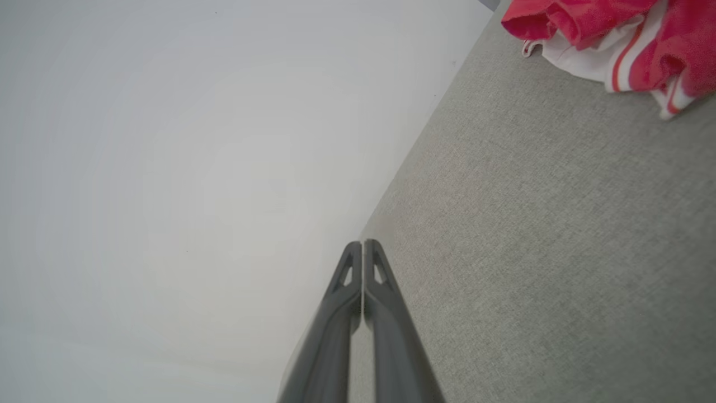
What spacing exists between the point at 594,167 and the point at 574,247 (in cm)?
4.6

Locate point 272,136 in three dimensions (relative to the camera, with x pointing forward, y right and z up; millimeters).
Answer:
(583, -177, 137)

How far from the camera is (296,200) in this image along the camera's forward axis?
665 millimetres

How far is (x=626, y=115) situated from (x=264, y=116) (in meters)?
0.551

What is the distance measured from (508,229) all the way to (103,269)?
86.8cm

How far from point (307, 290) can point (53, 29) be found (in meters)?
0.753

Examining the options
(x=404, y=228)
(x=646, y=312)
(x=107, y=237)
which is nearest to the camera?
(x=646, y=312)

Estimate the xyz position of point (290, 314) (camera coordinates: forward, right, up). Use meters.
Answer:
(0.861, -0.204, -0.354)

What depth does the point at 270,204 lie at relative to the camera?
665mm

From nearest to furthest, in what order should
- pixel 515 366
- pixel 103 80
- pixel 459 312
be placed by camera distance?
pixel 515 366 < pixel 459 312 < pixel 103 80

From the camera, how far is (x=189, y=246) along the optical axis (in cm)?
70.1

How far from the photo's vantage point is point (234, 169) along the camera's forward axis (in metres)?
0.613

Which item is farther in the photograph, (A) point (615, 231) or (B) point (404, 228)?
(B) point (404, 228)

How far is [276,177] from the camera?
2.073 feet

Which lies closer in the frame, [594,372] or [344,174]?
[594,372]

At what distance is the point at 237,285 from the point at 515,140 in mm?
792

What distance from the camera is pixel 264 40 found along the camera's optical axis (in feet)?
1.627

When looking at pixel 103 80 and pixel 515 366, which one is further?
pixel 103 80

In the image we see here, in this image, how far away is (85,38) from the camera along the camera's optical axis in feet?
1.395

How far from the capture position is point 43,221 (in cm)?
56.6

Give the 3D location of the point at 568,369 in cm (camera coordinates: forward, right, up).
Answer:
(13.0, 10.4, -8.2)

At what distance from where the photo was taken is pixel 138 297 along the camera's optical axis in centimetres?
70.5

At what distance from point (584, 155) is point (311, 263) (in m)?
0.692
